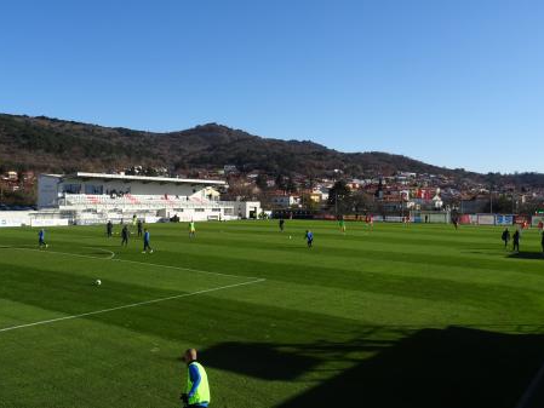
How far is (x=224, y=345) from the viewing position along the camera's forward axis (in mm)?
12936

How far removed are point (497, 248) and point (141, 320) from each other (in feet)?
105

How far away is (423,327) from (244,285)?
8.58 m

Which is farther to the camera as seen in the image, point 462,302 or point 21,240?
point 21,240

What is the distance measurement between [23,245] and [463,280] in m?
30.6

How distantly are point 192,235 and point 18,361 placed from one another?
38.1 meters

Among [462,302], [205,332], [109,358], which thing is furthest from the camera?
[462,302]

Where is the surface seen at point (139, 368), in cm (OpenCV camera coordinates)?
(-289, 361, 1112)

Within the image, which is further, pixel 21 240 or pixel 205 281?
pixel 21 240

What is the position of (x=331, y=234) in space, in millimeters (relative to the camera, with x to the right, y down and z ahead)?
(6075, 3125, 53473)

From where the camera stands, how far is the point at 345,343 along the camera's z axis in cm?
1345

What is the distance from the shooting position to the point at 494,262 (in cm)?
3104

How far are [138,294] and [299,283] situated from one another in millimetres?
6919

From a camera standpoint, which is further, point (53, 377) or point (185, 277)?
point (185, 277)

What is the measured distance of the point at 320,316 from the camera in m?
16.3

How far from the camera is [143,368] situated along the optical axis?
1112 cm

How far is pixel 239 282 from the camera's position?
22.3 meters

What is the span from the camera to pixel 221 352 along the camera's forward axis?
40.5ft

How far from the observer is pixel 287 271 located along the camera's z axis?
84.4 feet

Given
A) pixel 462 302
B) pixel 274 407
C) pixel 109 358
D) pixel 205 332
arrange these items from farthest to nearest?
1. pixel 462 302
2. pixel 205 332
3. pixel 109 358
4. pixel 274 407

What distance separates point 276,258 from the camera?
31.4 metres

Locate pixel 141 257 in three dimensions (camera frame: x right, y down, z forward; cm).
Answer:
(-802, 327, 3115)

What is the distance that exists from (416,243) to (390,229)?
68.7ft
